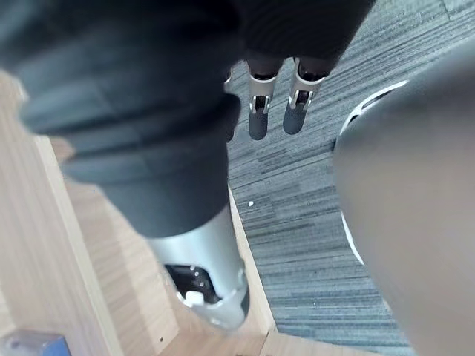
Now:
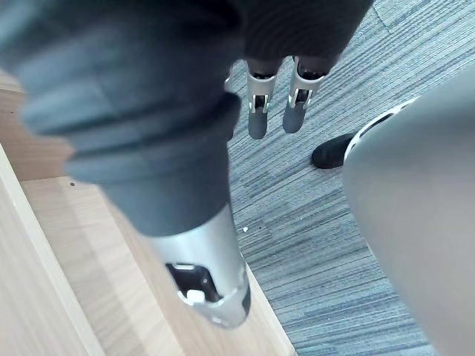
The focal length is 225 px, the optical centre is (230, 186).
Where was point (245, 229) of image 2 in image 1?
[250, 203]
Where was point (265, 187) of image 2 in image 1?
[279, 165]
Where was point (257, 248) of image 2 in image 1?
[258, 223]
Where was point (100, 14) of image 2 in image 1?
on the gripper
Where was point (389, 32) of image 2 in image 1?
[449, 18]
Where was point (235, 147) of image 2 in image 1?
hidden
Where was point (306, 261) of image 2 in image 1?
[305, 245]
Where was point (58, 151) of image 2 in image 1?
hidden
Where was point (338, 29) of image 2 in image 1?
on the gripper
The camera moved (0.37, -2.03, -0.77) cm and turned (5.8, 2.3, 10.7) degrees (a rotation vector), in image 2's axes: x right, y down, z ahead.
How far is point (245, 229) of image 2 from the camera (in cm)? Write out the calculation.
In image 1: (250, 203)
Lens distortion: small
With the camera's turn undone = (250, 203) rotated by (-5.8, -2.3, -10.7) degrees = (246, 223)
Parallax in y = 223 - 229 = -6 px, too small to triangulate
Depth ≈ 69.3 cm
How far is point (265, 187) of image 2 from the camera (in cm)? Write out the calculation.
In image 1: (279, 165)
Lens distortion: small
With the camera's turn undone = (279, 165) rotated by (-5.8, -2.3, -10.7) degrees = (267, 180)
Parallax in y = 180 - 187 = -7 px, too small to triangulate
Depth ≈ 64.3 cm
